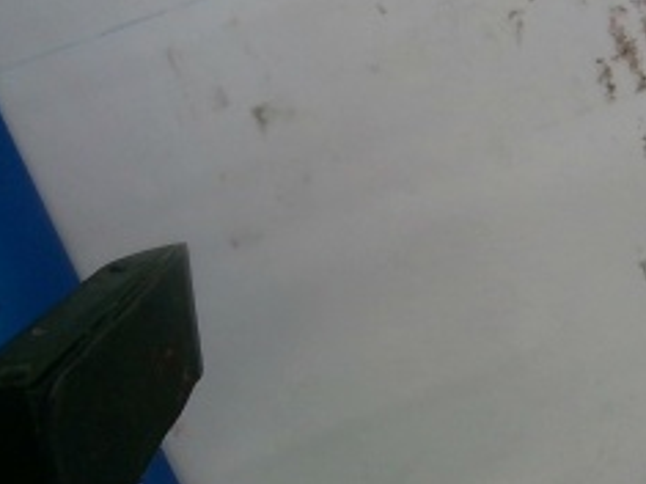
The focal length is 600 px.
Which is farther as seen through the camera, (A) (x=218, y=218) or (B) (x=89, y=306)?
(A) (x=218, y=218)

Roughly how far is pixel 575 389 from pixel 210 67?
0.17m

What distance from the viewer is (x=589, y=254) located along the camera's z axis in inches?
8.20

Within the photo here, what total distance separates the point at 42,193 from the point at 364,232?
0.344 ft

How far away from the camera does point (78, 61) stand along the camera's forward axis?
200 millimetres

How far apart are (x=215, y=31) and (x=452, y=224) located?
0.332 feet

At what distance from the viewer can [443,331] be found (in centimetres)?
21.2

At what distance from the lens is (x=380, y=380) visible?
0.21m

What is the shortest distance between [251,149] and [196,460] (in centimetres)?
11.0

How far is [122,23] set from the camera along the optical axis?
7.79 inches

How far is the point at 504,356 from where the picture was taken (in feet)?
0.70

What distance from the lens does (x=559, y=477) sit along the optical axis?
22.2 centimetres

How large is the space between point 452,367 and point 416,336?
18 millimetres

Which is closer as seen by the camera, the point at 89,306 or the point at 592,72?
the point at 89,306

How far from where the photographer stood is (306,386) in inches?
8.44

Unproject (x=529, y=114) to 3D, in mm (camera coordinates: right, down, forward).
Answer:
(72, -45, 200)

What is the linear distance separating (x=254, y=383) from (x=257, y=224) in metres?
0.06

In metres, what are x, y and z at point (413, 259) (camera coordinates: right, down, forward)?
(0.032, 0.006, 0.208)

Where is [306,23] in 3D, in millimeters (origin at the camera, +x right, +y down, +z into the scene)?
(-5, -72, 197)

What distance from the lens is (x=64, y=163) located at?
8.02 inches
